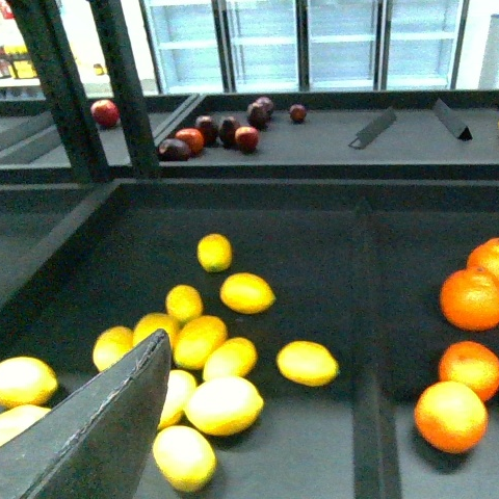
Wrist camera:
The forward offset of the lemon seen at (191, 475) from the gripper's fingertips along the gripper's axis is 16.6 cm.
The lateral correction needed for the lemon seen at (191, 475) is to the left.
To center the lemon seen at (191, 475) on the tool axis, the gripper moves 12.2 cm left and 32.3 cm down.
